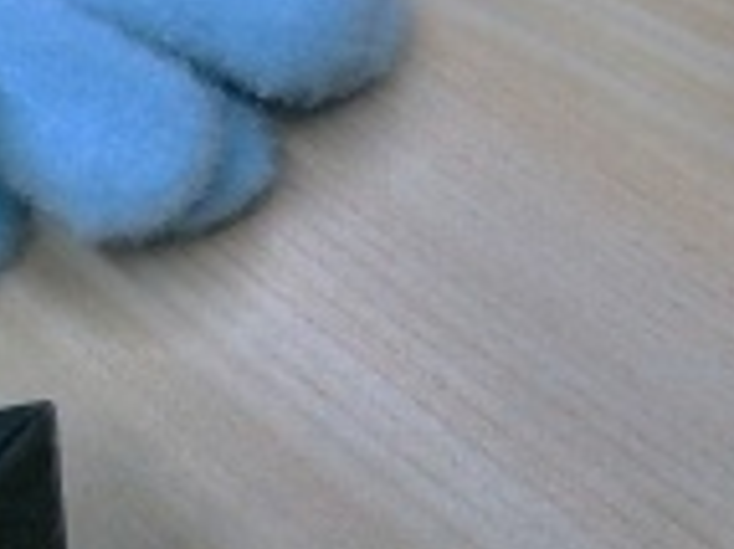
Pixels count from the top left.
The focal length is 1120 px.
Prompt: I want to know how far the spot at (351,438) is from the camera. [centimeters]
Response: Approx. 11.0 centimeters

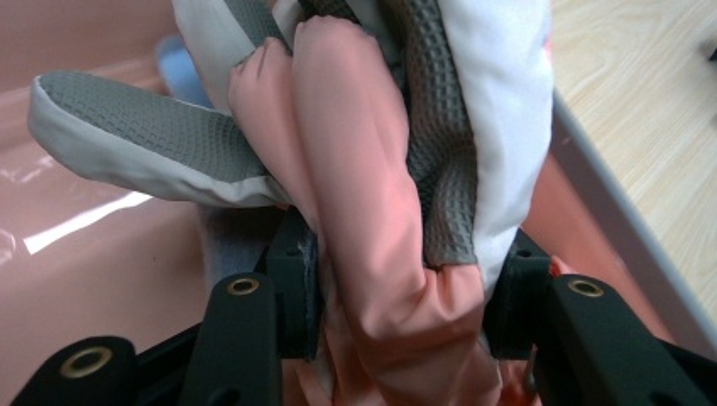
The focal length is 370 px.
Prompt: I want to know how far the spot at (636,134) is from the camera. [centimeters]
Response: Approx. 28.1 centimeters

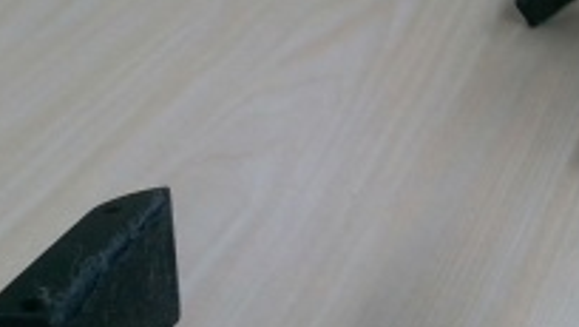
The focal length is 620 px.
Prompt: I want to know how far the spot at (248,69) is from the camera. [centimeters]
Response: Approx. 26.2 centimeters

